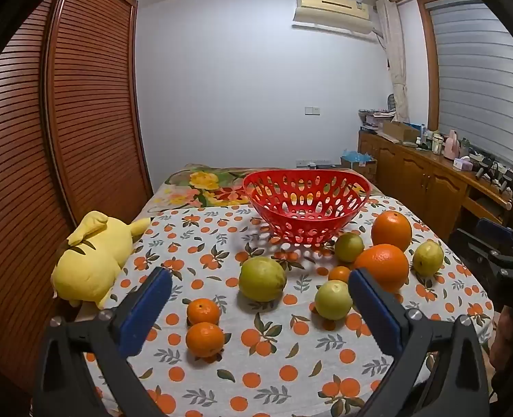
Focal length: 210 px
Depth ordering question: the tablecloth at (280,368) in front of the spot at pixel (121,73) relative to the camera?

yes

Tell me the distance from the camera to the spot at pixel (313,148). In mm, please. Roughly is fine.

2277 millimeters

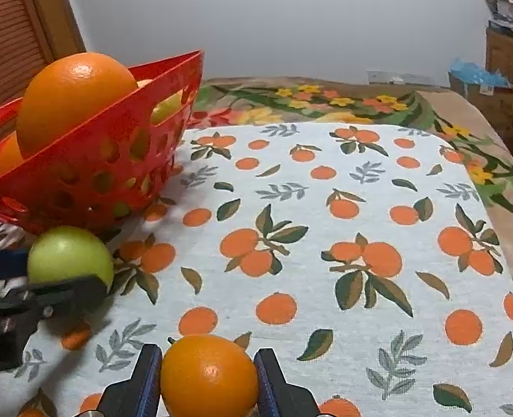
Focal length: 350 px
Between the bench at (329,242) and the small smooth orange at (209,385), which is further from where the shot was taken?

the bench

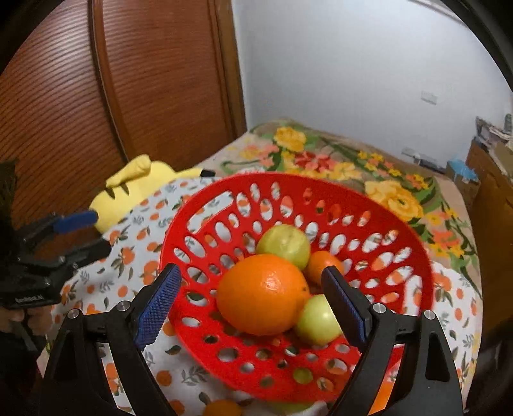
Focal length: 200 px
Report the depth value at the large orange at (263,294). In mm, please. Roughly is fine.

139 millimeters

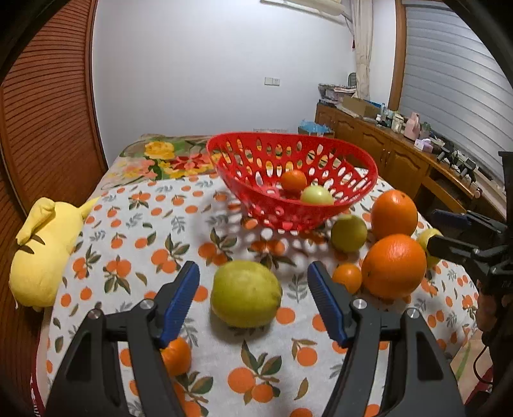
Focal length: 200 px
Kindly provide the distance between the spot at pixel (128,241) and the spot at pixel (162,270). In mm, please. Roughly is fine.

82 millimeters

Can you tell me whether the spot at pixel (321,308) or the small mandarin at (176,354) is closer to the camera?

the spot at pixel (321,308)

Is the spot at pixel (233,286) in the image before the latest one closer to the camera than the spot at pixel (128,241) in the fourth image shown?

yes

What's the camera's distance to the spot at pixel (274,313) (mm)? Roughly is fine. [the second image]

171 millimeters

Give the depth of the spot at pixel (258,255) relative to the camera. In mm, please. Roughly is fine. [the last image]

246 millimeters

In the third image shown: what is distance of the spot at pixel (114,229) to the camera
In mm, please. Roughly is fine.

342 millimeters

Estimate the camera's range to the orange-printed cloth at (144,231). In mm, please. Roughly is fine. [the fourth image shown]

263 millimeters

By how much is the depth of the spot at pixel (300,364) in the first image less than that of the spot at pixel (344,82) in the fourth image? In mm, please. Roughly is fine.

1706 millimeters

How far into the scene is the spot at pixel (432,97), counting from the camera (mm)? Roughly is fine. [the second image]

1140 millimeters

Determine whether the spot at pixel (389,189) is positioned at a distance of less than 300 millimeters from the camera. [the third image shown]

no

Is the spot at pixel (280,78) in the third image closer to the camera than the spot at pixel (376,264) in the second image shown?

no

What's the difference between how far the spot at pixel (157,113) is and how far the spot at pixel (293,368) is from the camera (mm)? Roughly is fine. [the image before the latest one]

642 millimeters

